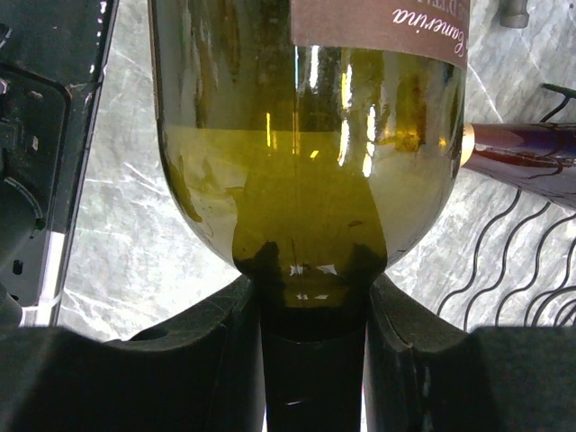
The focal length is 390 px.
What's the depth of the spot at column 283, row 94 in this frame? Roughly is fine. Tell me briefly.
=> Around 0.07m.
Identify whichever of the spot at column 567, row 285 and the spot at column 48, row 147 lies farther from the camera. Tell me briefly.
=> The spot at column 567, row 285 is deeper.
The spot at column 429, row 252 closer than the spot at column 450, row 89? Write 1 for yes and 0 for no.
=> 0
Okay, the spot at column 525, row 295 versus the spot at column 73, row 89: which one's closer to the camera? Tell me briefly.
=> The spot at column 73, row 89 is nearer.
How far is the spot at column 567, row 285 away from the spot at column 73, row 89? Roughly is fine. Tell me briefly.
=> The distance is about 0.50m.
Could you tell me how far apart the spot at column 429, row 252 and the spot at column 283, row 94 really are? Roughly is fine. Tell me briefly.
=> Looks like 0.33m.
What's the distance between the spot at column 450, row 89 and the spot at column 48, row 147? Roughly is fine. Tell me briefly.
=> About 0.28m.
